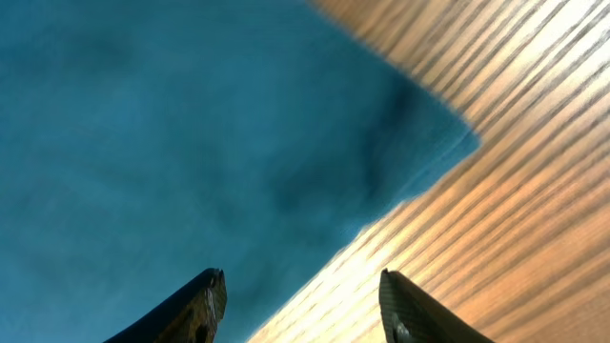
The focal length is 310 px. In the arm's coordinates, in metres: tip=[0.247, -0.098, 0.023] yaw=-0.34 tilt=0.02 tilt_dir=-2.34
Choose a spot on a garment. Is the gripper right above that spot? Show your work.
Garment: pixel (216, 137)
Going straight down, the gripper lands at: (302, 215)
Error right in the image ≈ -0.032 m
Error up in the image ≈ 0.034 m
Image right, in the arm's axes = (cos(yaw), sin(yaw)) = (cos(-0.34), sin(-0.34)) = (0.943, -0.333)
Image up, in the arm's axes = (-sin(yaw), cos(yaw)) = (0.333, 0.943)
Move = error right × image right + error up × image up = -0.032 × (0.943, -0.333) + 0.034 × (0.333, 0.943) = (-0.019, 0.043) m
Target = tip + move = (0.247, -0.098) + (-0.019, 0.043) = (0.228, -0.055) m
Distance to move = √((-0.019)² + 0.043²) = 0.047 m
Lined up (within 0.02 m)? 0.047 ≥ 0.02, so no
